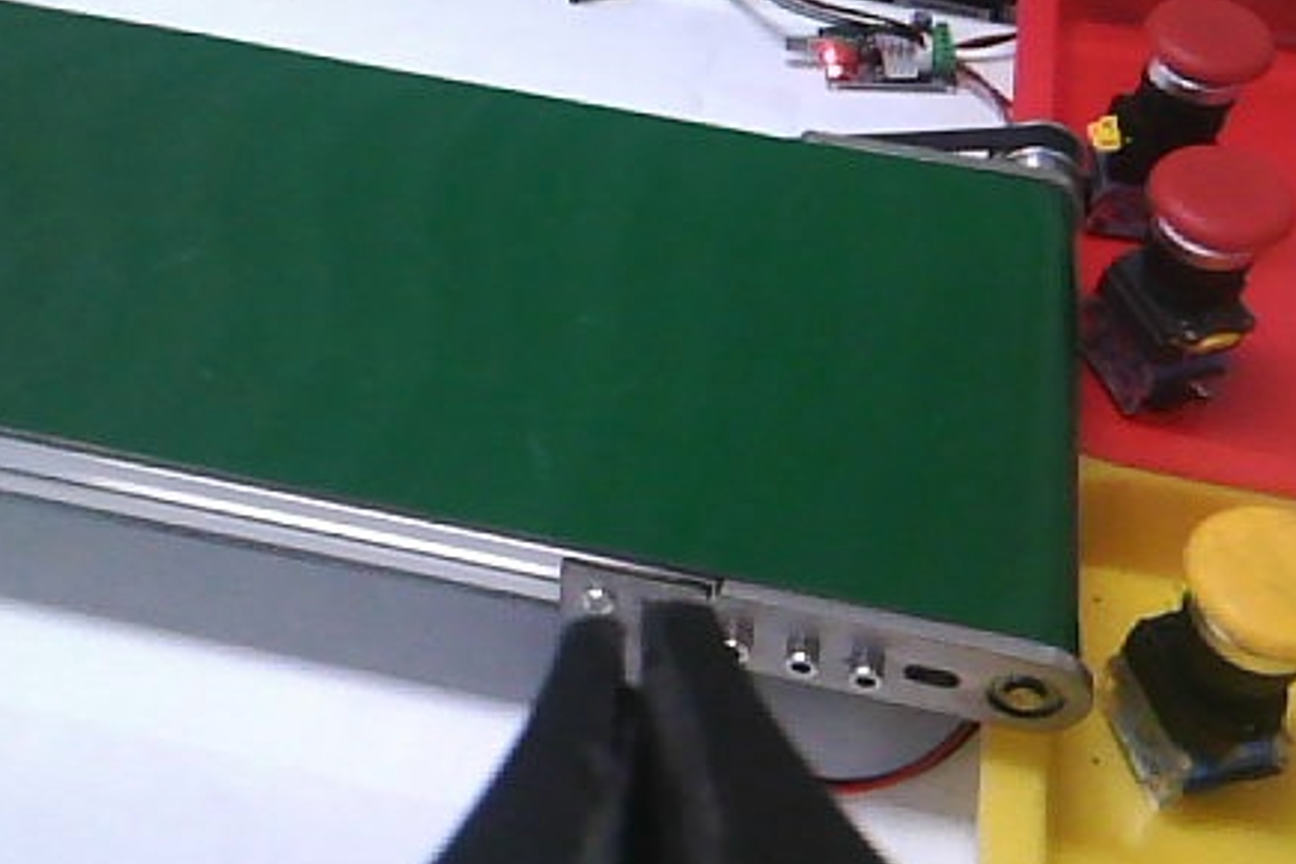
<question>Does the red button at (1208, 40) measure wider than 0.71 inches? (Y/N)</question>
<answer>Y</answer>
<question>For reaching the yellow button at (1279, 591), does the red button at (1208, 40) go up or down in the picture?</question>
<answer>Down</answer>
